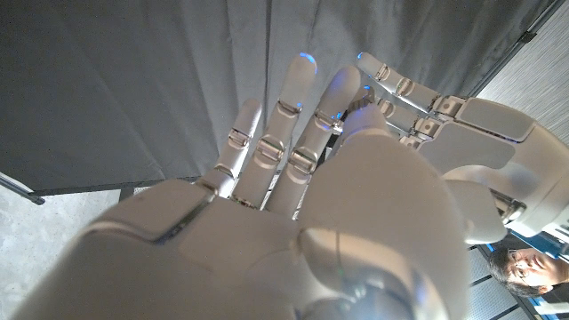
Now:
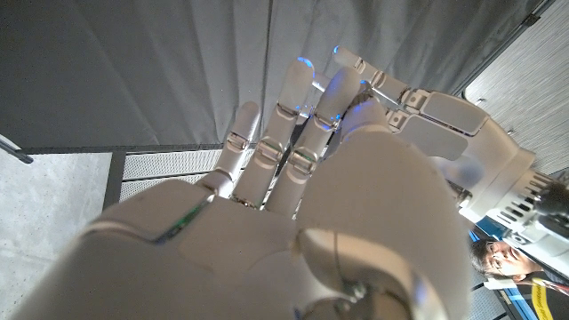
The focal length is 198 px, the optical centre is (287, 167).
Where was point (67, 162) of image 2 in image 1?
[77, 198]
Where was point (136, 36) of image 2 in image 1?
[141, 82]
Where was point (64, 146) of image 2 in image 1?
[73, 185]
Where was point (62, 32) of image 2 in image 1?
[74, 83]
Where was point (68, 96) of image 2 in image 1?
[78, 139]
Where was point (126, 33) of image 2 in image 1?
[132, 79]
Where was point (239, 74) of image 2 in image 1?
[240, 107]
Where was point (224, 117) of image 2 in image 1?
hidden
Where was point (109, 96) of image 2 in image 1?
[116, 136]
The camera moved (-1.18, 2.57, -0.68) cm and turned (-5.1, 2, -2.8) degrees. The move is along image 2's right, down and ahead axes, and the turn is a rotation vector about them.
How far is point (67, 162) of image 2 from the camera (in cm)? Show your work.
Match in image 1: (77, 198)
Lens distortion: small
Corrected for the turn = (77, 198) rotated by (5.1, -2, 2.8) degrees = (63, 170)
Shift in y = 170 - 162 = 8 px, too small to triangulate
Estimated depth ≈ 94.8 cm
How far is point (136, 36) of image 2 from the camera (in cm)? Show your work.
Match in image 1: (141, 82)
Lens distortion: small, but non-square pixels can throw off triangulation
Estimated depth ≈ 43.6 cm
